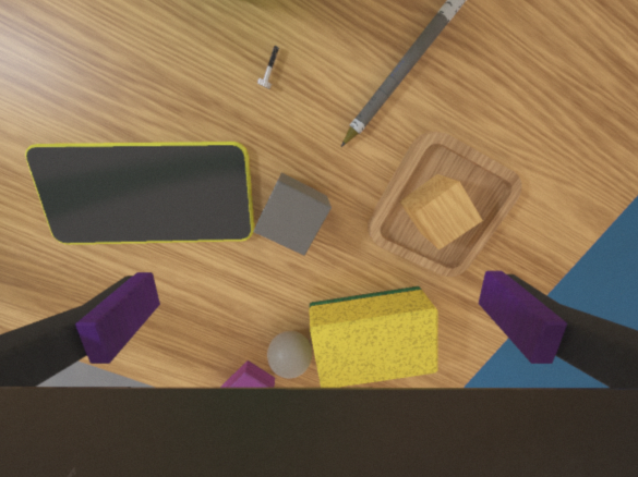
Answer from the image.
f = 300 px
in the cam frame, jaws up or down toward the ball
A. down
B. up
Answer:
A
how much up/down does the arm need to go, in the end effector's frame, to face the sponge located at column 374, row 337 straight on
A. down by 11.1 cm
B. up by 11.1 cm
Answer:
A
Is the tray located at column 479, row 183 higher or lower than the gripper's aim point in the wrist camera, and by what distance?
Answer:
Up by 0.4 cm.
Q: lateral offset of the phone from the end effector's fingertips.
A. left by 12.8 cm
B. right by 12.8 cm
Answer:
A
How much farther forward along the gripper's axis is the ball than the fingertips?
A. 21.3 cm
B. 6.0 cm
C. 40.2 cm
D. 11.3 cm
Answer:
D
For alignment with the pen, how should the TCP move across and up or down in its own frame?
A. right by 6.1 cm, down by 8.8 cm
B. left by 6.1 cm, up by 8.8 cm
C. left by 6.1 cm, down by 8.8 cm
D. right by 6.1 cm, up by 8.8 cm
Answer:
D
